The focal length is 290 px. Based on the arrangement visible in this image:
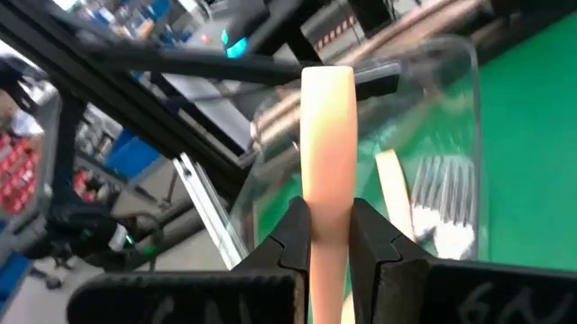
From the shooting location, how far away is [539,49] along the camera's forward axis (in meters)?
0.255

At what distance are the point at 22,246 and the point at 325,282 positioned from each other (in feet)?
1.552

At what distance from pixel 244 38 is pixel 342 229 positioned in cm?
55.8

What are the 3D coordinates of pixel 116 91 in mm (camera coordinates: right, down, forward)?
(-150, -63, 252)

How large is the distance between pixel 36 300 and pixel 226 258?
3757 millimetres

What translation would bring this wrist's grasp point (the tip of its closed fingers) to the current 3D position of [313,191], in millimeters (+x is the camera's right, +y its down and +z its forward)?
(-3, -10, -19)

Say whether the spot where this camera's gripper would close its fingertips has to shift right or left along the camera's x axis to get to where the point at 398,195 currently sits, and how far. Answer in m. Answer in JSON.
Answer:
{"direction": "right", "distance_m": 0.079}

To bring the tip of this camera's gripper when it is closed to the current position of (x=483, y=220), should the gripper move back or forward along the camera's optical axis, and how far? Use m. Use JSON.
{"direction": "forward", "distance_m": 0.091}

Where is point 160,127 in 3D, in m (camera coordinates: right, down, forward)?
(-0.124, -0.035, 0.281)

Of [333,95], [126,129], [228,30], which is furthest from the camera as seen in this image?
[228,30]

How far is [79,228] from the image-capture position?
16.07 inches

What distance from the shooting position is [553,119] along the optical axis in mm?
213

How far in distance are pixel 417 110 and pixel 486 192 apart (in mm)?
112

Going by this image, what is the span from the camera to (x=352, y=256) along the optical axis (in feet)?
0.270

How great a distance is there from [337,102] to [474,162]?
0.633 feet

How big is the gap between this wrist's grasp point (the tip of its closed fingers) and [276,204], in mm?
233

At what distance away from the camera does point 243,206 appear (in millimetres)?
344

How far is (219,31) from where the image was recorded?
762mm

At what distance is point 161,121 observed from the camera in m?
0.282

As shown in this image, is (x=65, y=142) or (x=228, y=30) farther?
(x=228, y=30)

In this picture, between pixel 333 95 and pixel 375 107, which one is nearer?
pixel 333 95

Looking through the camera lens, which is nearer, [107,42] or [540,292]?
[540,292]

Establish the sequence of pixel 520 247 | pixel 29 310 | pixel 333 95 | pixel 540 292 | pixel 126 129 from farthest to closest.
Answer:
pixel 29 310 > pixel 126 129 > pixel 520 247 > pixel 333 95 > pixel 540 292

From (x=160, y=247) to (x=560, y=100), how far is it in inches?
19.23

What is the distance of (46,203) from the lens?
38.5cm

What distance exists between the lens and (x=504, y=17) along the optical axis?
0.278 meters

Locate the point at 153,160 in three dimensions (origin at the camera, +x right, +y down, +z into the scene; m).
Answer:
(-0.861, -0.019, 1.845)
